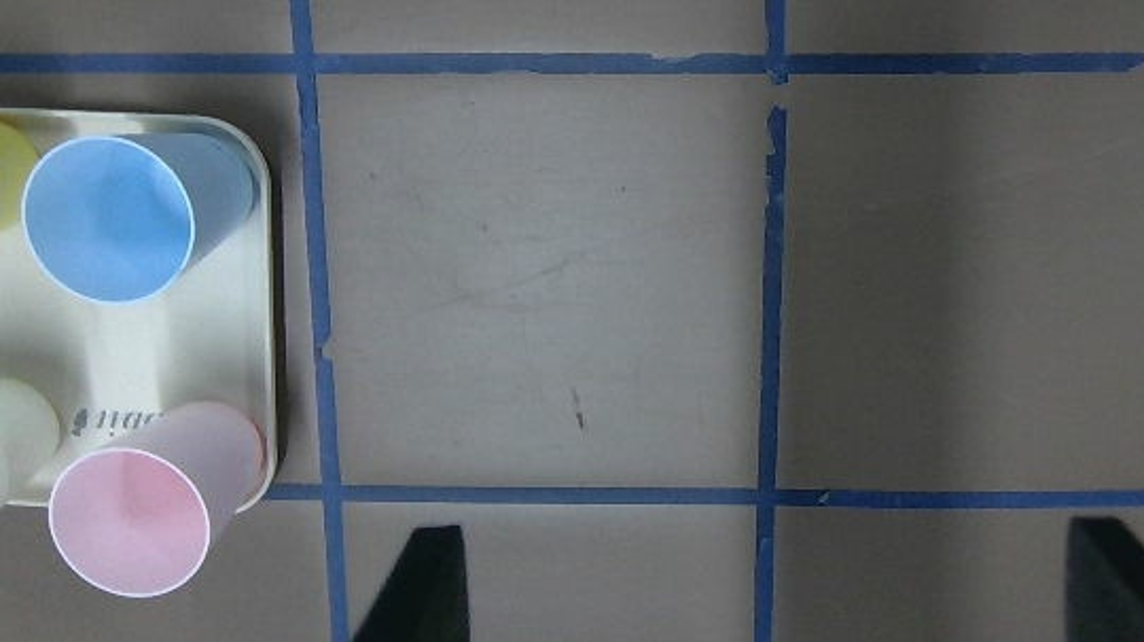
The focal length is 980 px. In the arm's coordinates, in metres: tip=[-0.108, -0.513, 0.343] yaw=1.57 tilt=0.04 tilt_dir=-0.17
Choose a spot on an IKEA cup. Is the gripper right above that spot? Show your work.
IKEA cup: at (123, 212)
Spot straight below the gripper: (717, 194)
Offset right in the image ≈ -0.293 m
Offset up in the image ≈ 0.003 m
Image right, in the arm's axes = (cos(yaw), sin(yaw)) = (cos(1.57), sin(1.57)) = (0.001, 1.000)
Image up, in the arm's axes = (-sin(yaw), cos(yaw)) = (-1.000, 0.001)
Move = offset right × image right + offset up × image up = -0.293 × (0.001, 1.000) + 0.003 × (-1.000, 0.001) = (-0.003, -0.293) m
Goal = tip + move = (-0.108, -0.513) + (-0.003, -0.293) = (-0.111, -0.806) m
Length of the move = √((-0.003)² + (-0.293)²) = 0.293 m
Lined up (within 0.02 m)? 0.293 ≥ 0.02, so no
